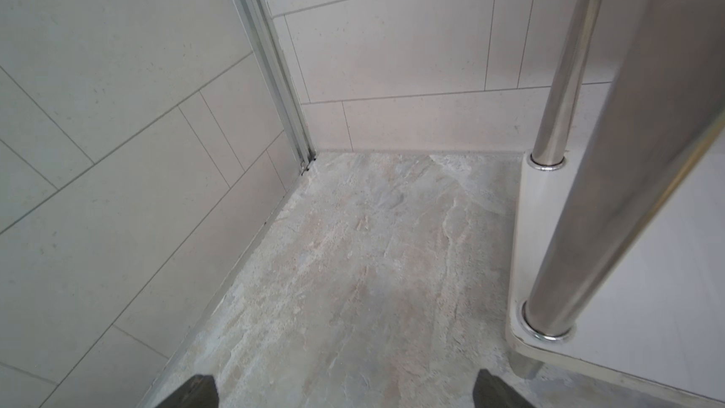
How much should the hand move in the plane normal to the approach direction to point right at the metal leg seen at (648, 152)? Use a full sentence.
The alignment correction needed for the metal leg seen at (648, 152) in the gripper's own frame is 9.9 centimeters to the right and 6.5 centimeters up.
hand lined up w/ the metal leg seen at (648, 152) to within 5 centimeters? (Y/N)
N
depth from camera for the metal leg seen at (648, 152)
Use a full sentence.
From where the picture was taken, the metal leg seen at (648, 152) is about 9.4 centimeters away.
